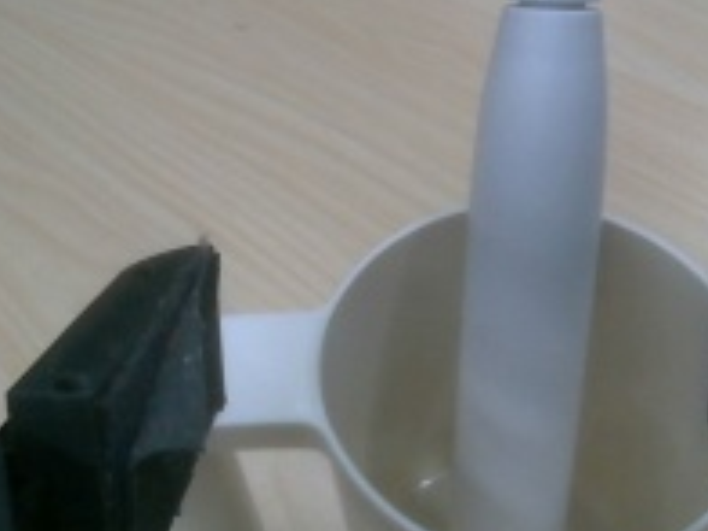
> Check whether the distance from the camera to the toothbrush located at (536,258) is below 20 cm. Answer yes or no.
yes
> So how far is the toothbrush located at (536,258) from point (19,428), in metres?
0.093 m
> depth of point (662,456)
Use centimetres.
16.6 cm
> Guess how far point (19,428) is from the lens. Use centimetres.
6.7 cm
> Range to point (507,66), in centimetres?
12.9 cm
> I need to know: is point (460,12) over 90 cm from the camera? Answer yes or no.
no
